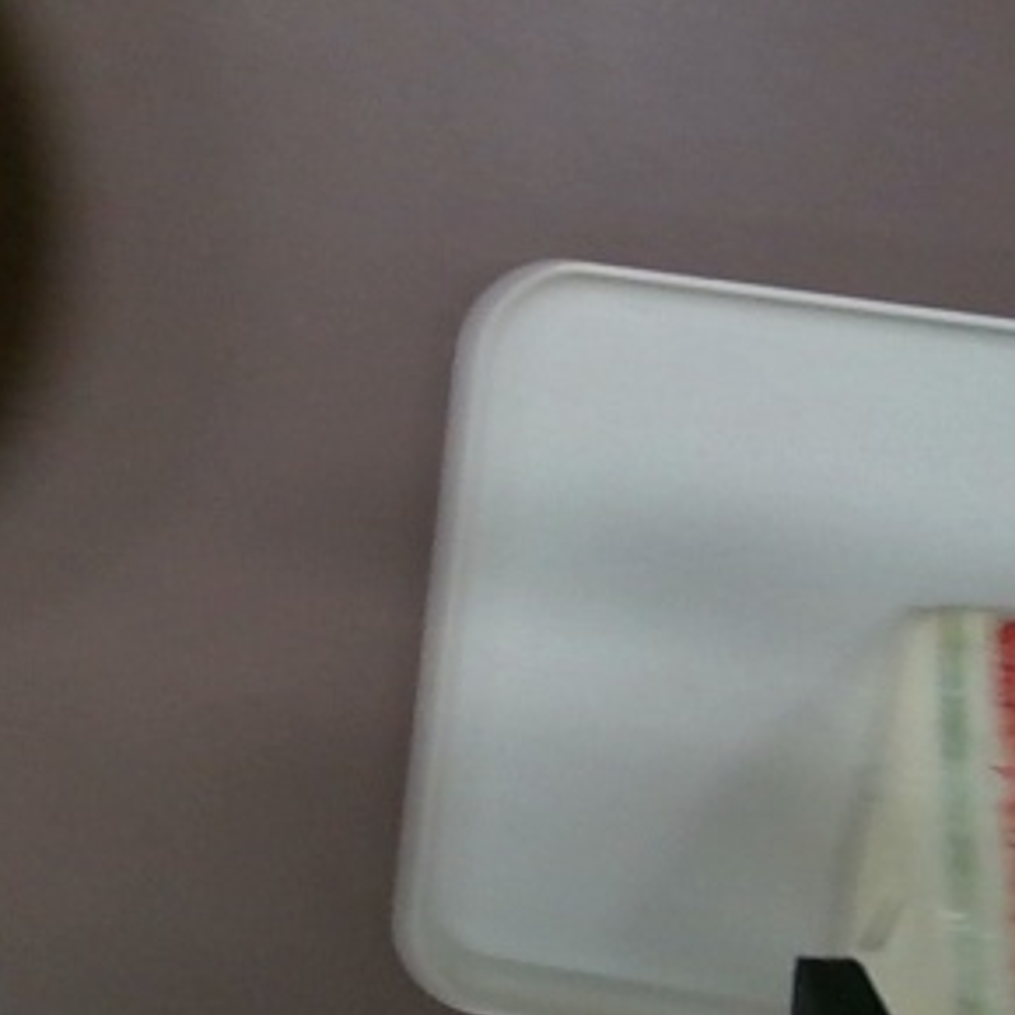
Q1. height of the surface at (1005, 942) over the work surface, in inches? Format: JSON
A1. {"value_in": 3.2}

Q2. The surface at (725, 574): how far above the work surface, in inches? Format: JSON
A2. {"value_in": 0.0}

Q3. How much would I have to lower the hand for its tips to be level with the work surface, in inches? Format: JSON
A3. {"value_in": 11.5}

